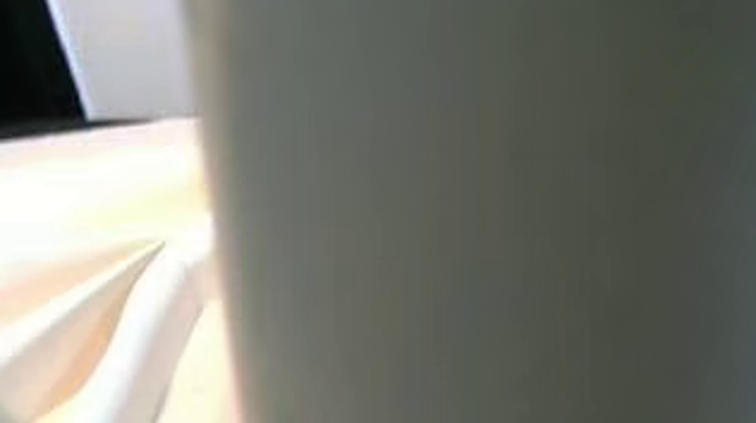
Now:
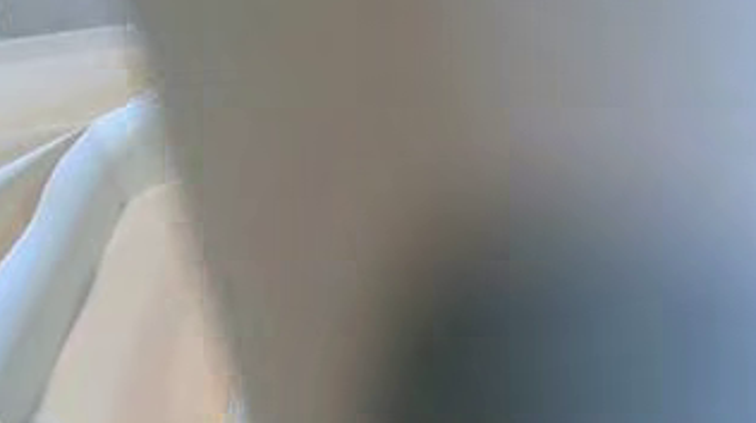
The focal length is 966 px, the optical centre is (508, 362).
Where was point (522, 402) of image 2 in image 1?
out of view
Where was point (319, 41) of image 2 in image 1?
out of view
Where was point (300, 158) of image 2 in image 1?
out of view
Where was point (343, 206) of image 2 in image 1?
out of view
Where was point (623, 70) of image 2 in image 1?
out of view
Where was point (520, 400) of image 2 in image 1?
out of view
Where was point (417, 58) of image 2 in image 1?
out of view
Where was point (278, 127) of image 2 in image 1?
out of view
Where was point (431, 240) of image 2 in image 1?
out of view
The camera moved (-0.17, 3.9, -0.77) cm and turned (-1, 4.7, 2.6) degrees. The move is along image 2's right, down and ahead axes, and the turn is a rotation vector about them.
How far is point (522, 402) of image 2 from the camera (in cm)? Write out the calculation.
In image 1: out of view, so can't triangulate
Depth by eye ≈ 4.8 cm
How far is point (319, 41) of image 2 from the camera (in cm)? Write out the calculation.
In image 1: out of view, so can't triangulate
Depth by eye ≈ 4.1 cm
